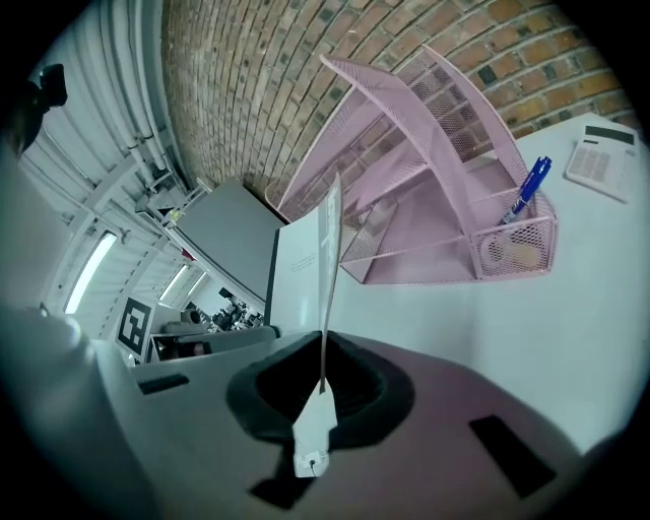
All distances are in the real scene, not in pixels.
Let me check the distance from point (354, 317) to point (294, 248). Tell me briefly.
=> 20.4 cm
How far is point (254, 212) from point (211, 302)? Tell me briefly.
=> About 579.2 cm.
How much distance separates the camera from point (211, 302)? Tell me briefly.
=> 488.5 cm, roughly.
Looking at this photo, what's the depth of point (209, 135)? Tell me briefly.
=> Its depth is about 72.6 cm.
Tell me if point (294, 248) is nearer to the camera than 33 cm.
=> Yes.
Report the depth value at point (354, 317). Tell me briefly.
=> It's 29.7 cm away.
